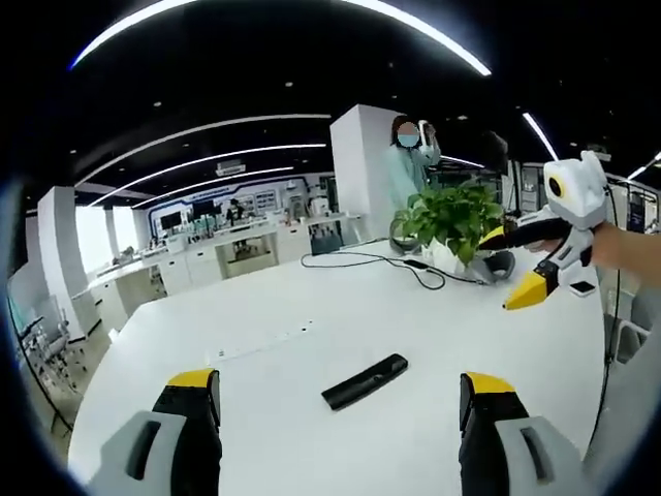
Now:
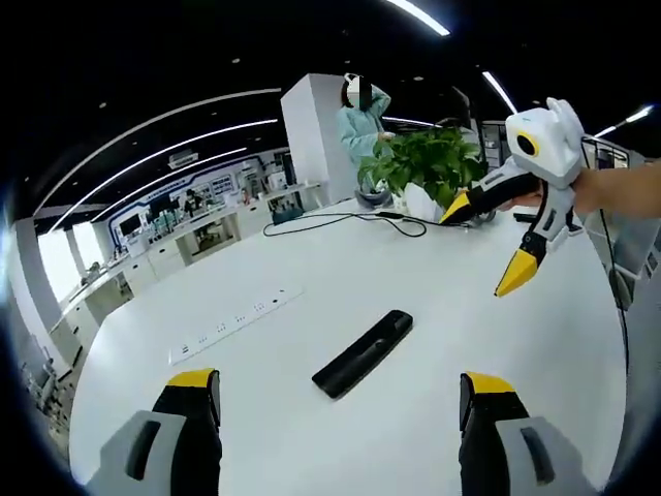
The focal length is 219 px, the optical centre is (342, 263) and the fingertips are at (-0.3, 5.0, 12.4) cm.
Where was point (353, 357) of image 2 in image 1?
[354, 383]
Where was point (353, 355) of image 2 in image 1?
[355, 382]
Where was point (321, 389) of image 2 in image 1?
[327, 402]
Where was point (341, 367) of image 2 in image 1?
[344, 389]
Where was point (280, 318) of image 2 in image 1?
[299, 346]
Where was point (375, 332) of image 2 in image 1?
[375, 369]
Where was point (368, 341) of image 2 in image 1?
[367, 375]
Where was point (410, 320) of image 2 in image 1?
[405, 364]
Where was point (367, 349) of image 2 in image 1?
[366, 380]
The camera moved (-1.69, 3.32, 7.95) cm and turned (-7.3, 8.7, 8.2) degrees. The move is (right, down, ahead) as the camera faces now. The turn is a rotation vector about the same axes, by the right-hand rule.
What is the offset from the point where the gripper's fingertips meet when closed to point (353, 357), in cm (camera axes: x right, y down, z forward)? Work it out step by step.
Same point in image 1: (354, 383)
Lens distortion: too large to triangulate
Estimated depth ≈ 23.4 cm
Right of the camera ≈ 1.3 cm
Down from the camera ≈ 10.7 cm
Offset = (right, down, depth) − fingertips = (1.3, 10.7, 23.4) − (-0.3, 5.0, 12.4) = (1.6, 5.7, 11.0) cm
Between the fingers? no
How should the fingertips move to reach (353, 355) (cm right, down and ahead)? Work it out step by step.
Same point in image 1: (355, 382)
Lens distortion: too large to triangulate
Estimated depth ≈ 23.6 cm
Right of the camera ≈ 1.3 cm
Down from the camera ≈ 10.6 cm
Offset = (right, down, depth) − fingertips = (1.3, 10.6, 23.6) − (-0.3, 5.0, 12.4) = (1.6, 5.6, 11.2) cm
Between the fingers? no
